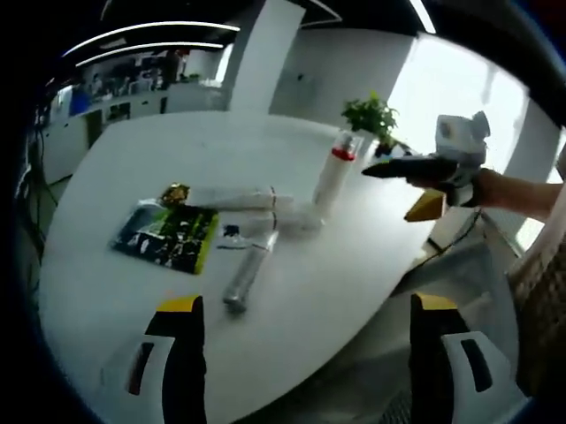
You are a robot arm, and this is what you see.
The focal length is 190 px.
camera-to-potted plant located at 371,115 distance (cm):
88.2
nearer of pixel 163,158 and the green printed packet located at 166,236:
green printed packet located at 166,236
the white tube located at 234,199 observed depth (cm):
29.6
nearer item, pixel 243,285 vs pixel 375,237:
pixel 243,285
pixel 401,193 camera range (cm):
65.1
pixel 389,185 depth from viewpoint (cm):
66.8
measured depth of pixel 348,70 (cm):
208.0
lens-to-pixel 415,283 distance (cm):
28.1
